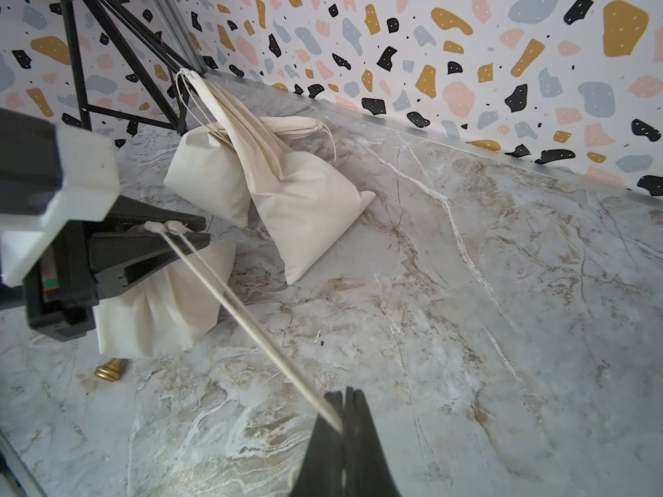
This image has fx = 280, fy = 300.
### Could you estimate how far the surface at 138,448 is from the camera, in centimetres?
It's 36.2 cm away.

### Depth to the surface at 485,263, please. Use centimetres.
It's about 39.1 cm away.

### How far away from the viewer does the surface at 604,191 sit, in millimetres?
Around 412 mm.

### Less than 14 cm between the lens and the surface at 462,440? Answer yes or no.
No

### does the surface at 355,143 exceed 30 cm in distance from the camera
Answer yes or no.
Yes

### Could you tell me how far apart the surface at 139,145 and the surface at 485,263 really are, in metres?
It comes to 0.743 m.

